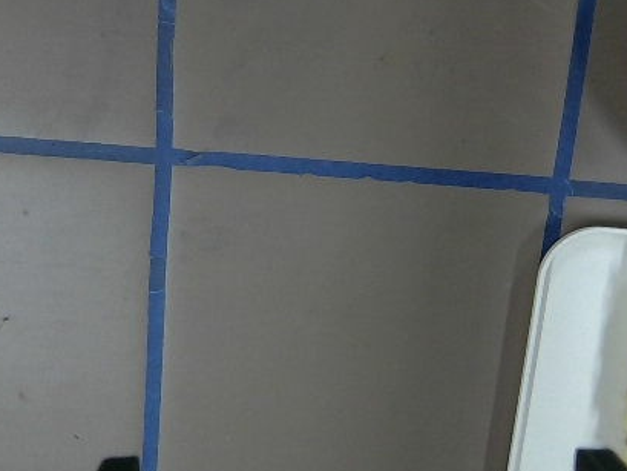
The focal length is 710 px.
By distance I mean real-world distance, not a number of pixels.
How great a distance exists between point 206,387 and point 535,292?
0.705ft

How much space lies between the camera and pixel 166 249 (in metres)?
0.436

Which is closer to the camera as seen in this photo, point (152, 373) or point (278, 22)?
point (278, 22)

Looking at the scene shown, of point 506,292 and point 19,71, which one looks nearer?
point 19,71

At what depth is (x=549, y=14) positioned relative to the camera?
0.408 metres

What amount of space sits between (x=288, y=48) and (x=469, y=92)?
10.9cm

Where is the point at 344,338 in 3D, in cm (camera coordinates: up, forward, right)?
(-6.5, 45.3, 1.9)

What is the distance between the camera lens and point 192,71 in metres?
0.411

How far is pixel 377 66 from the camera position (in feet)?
1.354

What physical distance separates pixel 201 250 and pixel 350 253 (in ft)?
0.300

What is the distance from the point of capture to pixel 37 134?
0.418 m

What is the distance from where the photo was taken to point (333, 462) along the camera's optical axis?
0.473m

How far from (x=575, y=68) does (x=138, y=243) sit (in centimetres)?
28.0

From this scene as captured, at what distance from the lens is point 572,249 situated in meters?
0.439

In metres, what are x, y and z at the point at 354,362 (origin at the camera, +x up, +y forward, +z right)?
(-0.081, 0.457, 0.026)

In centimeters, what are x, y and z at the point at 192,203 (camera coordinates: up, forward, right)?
(2.0, 43.0, -7.3)

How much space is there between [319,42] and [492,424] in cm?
26.6

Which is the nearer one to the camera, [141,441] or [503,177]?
[503,177]

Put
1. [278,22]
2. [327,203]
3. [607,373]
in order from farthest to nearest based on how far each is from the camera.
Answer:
[607,373] > [327,203] > [278,22]

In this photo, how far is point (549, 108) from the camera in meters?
0.421

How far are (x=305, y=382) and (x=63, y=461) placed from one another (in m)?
0.168

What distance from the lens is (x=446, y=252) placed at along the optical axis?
1.445 ft

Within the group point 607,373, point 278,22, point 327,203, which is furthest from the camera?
point 607,373
